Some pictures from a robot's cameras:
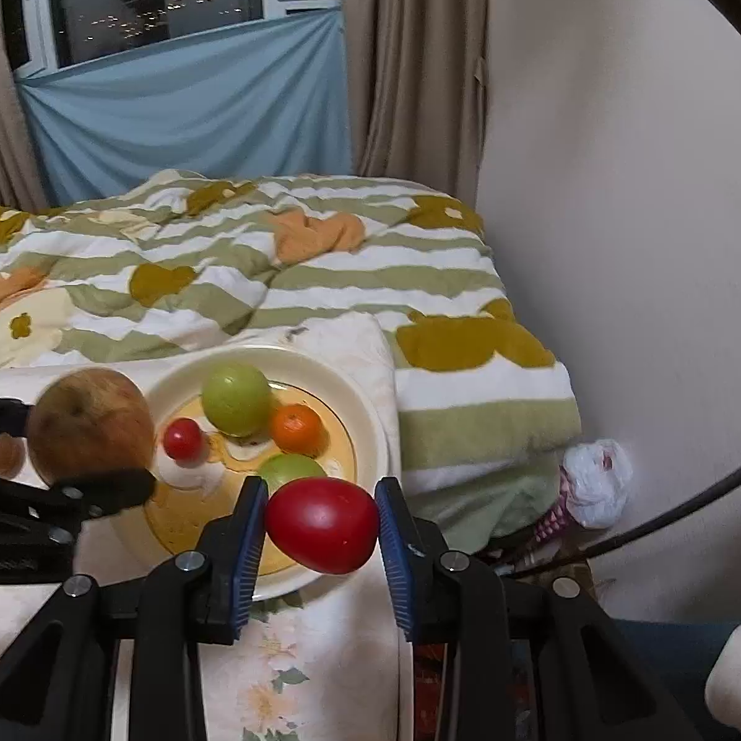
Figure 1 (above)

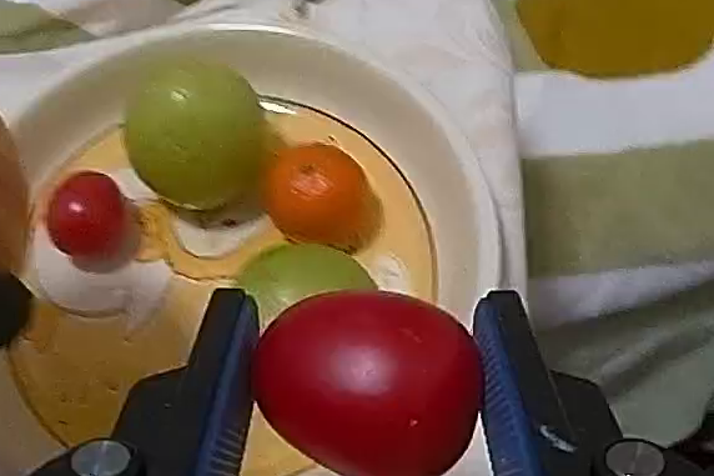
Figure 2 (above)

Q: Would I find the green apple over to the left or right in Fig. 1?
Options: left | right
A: left
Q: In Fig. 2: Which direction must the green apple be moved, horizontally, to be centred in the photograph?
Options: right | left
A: right
